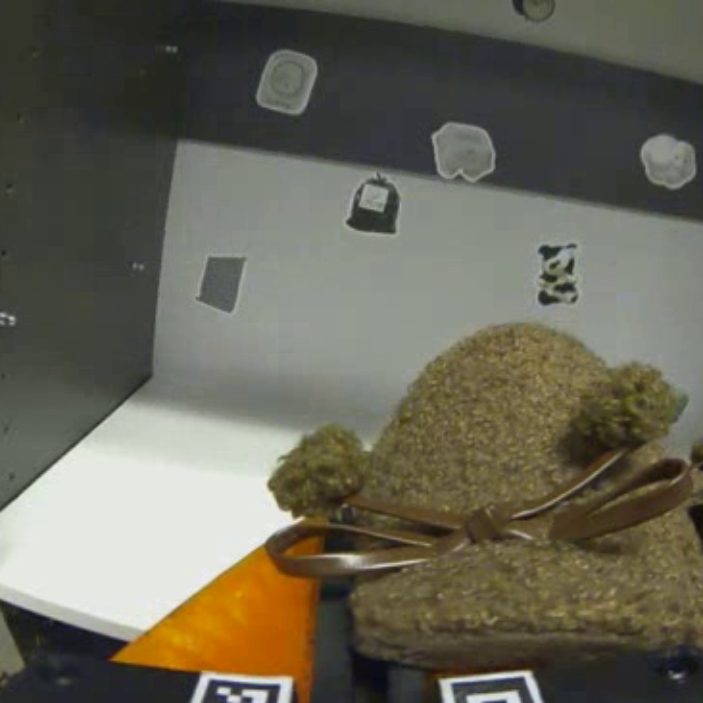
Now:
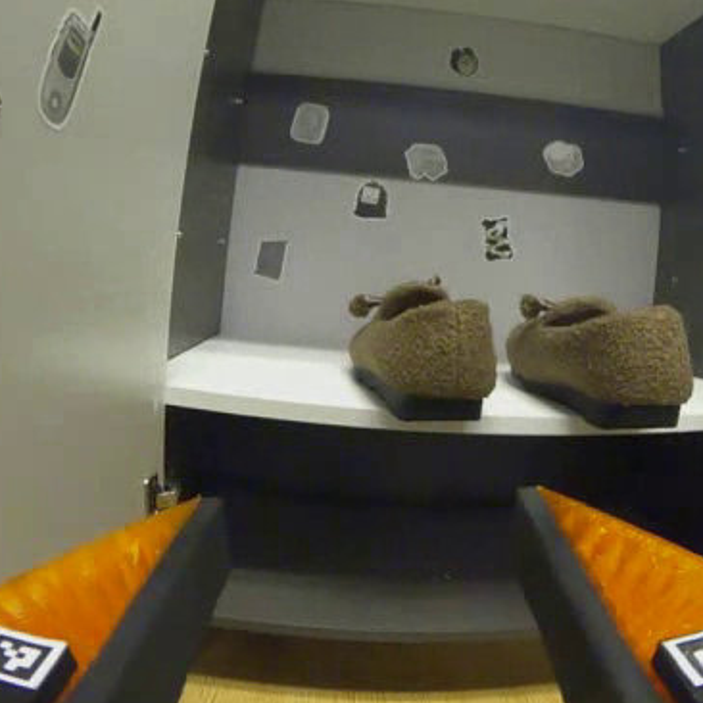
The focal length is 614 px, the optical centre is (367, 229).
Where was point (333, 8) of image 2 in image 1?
out of view
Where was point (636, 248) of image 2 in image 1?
out of view
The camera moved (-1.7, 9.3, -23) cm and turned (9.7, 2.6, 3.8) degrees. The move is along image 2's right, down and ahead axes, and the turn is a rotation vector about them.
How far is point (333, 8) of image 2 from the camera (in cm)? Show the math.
Match in image 1: out of view, so can't triangulate
Depth: about 65.0 cm
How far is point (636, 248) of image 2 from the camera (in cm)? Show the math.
Match in image 1: out of view, so can't triangulate
Depth: about 67.5 cm
